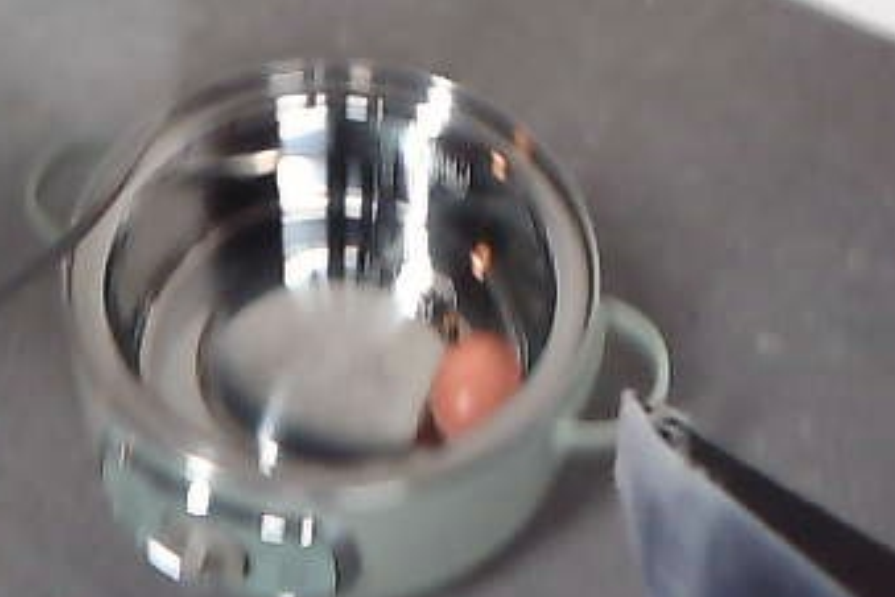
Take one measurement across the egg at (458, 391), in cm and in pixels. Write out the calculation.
Actual span ≈ 5.2 cm
Edges: (430, 420), (509, 342)
Apparent span = √((509 − 430)² + (420 − 342)²) = 111 px
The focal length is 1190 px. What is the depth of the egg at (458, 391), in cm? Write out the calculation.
Distance = focal length × actual span / apparent span = 1190 × 5.2 / 111 = 55.7 cm
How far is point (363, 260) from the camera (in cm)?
62.8
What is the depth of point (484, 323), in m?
0.595
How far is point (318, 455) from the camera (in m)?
0.584
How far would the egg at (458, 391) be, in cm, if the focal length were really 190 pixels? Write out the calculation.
Distance = focal length × actual span / apparent span = 190 × 5.2 / 111 = 8.9 cm
